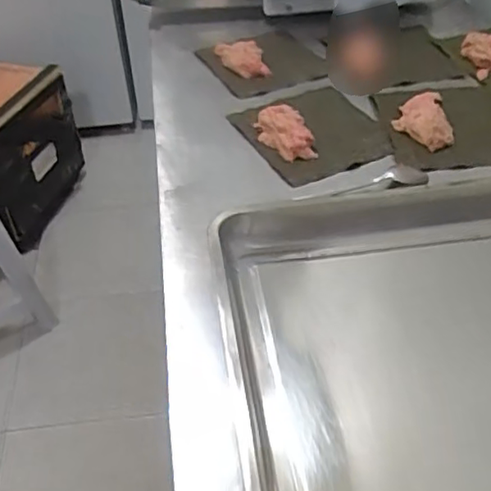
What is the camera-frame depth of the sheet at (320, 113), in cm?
84.6
